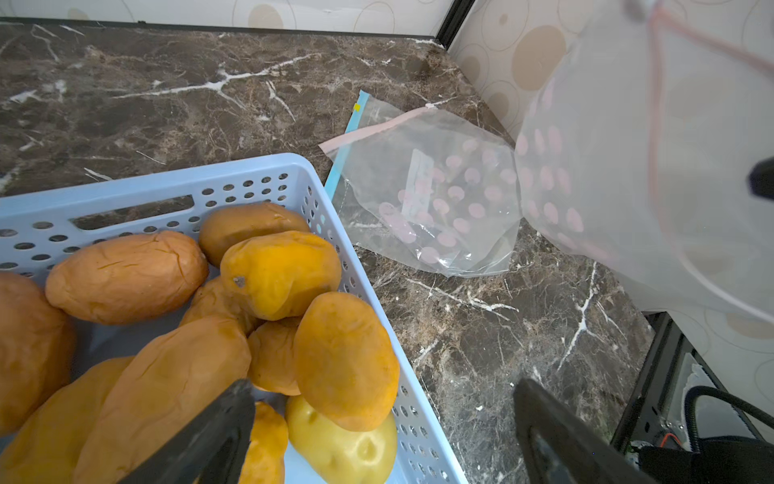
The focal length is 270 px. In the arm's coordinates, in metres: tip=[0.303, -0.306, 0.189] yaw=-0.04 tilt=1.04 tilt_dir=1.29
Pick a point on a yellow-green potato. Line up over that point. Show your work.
Yellow-green potato: pixel (350, 457)
Where the gripper would land: (336, 399)
Error right in the image ≈ 0.026 m
Error up in the image ≈ -0.033 m
Image right, in the arm's axes = (cos(yaw), sin(yaw)) = (cos(-0.04), sin(-0.04)) = (0.999, -0.040)
Image up, in the arm's axes = (-sin(yaw), cos(yaw)) = (0.040, 0.999)
Move = error right × image right + error up × image up = 0.026 × (0.999, -0.040) + (-0.033) × (0.040, 0.999) = (0.025, -0.034) m
Goal = tip + move = (0.303, -0.306) + (0.025, -0.034) = (0.328, -0.340) m
Length of the move = √(0.025² + (-0.034)²) = 0.042 m
Lined up before the move (within 0.02 m)? 0.042 ≥ 0.02, so no
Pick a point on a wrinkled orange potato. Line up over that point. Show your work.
Wrinkled orange potato: pixel (130, 278)
Where the gripper would land: (336, 399)
Error right in the image ≈ -0.133 m
Error up in the image ≈ 0.066 m
Image right, in the arm's axes = (cos(yaw), sin(yaw)) = (cos(-0.04), sin(-0.04)) = (0.999, -0.040)
Image up, in the arm's axes = (-sin(yaw), cos(yaw)) = (0.040, 0.999)
Move = error right × image right + error up × image up = -0.133 × (0.999, -0.040) + 0.066 × (0.040, 0.999) = (-0.130, 0.071) m
Goal = tip + move = (0.303, -0.306) + (-0.130, 0.071) = (0.173, -0.235) m
Length of the move = √((-0.130)² + 0.071²) = 0.148 m
Lined up before the move (within 0.02 m)? 0.148 ≥ 0.02, so no
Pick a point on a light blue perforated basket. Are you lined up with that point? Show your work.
Light blue perforated basket: pixel (232, 180)
Where the gripper would land: (336, 399)
Error right in the image ≈ -0.090 m
Error up in the image ≈ 0.143 m
Image right, in the arm's axes = (cos(yaw), sin(yaw)) = (cos(-0.04), sin(-0.04)) = (0.999, -0.040)
Image up, in the arm's axes = (-sin(yaw), cos(yaw)) = (0.040, 0.999)
Move = error right × image right + error up × image up = -0.090 × (0.999, -0.040) + 0.143 × (0.040, 0.999) = (-0.084, 0.146) m
Goal = tip + move = (0.303, -0.306) + (-0.084, 0.146) = (0.219, -0.160) m
Length of the move = √((-0.084)² + 0.146²) = 0.168 m
Lined up (within 0.02 m)? 0.168 ≥ 0.02, so no
